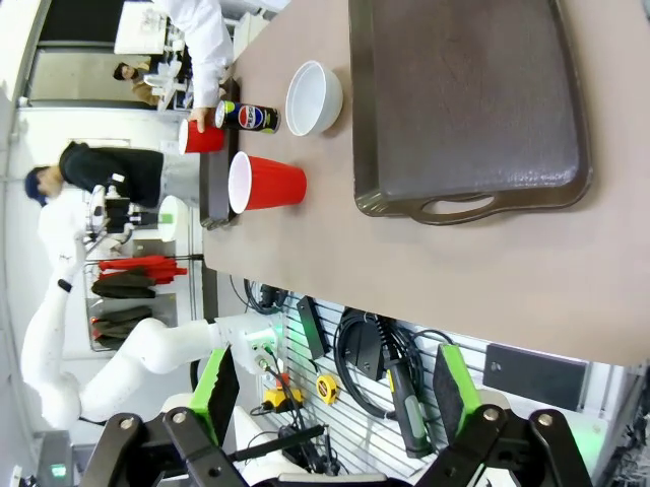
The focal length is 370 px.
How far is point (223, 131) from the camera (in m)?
0.945
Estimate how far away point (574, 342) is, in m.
0.251
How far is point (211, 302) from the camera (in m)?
4.221
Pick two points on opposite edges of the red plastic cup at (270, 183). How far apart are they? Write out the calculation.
Physical span ≈ 13.1 cm
Endpoints: (229, 183), (306, 183)
Span in the image = 306 - 229 = 77 px
